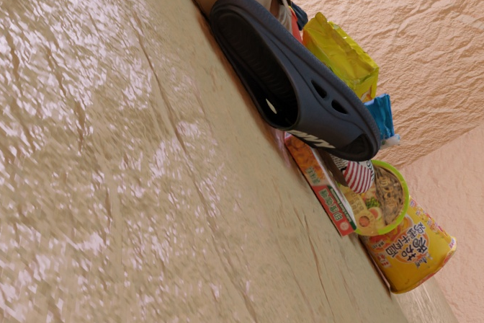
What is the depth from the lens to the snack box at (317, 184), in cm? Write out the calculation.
Edges: (291, 135), (351, 233)
True size parallel to the image plane ≈ 15.7 cm
Apparent size = √((351 - 291)² + (233 - 135)²) = 115 px
Focal length ≈ 660 px
Distance from the camera = focal length · true size / apparent size = 660 · 15.7 / 115 = 90.1 cm
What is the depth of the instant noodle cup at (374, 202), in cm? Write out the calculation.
Edges: (372, 160), (396, 227)
True size parallel to the image plane ≈ 11.1 cm
Apparent size = √((396 - 372)² + (227 - 160)²) = 71 px
Distance from the camera = focal length · true size / apparent size = 660 · 11.1 / 71 = 103.2 cm
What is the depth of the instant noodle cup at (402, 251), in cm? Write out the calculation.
Edges: (390, 290), (455, 239)
True size parallel to the image plane ≈ 13.6 cm
Apparent size = √((455 - 390)² + (290 - 239)²) = 83 px
Distance from the camera = focal length · true size / apparent size = 660 · 13.6 / 83 = 108.1 cm
